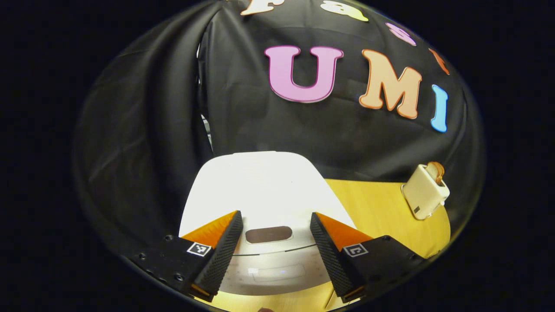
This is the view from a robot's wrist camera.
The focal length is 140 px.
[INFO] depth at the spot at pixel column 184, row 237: 0.079 meters
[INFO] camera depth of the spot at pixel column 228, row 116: 0.570 meters
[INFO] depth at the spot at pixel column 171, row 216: 0.448 meters
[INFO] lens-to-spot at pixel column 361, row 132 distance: 0.487 meters
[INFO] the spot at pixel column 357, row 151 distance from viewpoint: 0.552 meters
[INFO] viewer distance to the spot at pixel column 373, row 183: 0.479 meters
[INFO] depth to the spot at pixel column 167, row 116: 0.383 meters
